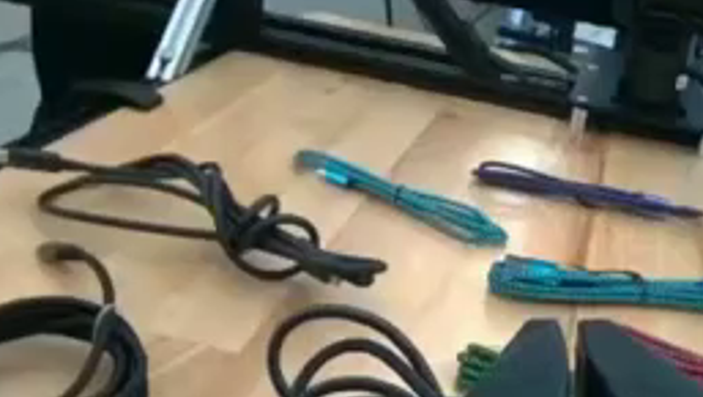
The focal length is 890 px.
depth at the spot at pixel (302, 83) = 72.8 centimeters.
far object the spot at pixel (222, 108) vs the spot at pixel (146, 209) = The spot at pixel (222, 108).
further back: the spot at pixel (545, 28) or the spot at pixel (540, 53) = The spot at pixel (545, 28).
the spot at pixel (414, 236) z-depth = 50.8 centimeters.
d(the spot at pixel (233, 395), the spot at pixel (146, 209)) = 16.9 centimeters.
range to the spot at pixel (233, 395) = 37.2 centimeters.
